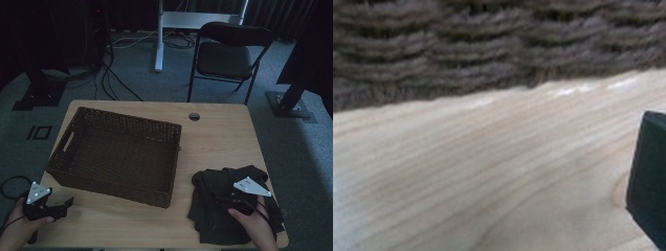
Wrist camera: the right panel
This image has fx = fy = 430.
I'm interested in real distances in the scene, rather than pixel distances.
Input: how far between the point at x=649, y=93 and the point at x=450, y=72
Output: 0.077 m.
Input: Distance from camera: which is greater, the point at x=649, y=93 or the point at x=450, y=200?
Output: The point at x=649, y=93.
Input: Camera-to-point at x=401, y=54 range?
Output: 0.125 m.
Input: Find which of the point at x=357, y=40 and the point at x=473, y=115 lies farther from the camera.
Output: The point at x=473, y=115.
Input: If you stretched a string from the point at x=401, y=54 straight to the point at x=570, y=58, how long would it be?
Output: 0.059 m.
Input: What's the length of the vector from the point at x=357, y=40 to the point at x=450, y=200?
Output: 0.057 m.
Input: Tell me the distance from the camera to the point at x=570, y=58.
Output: 0.151 m.
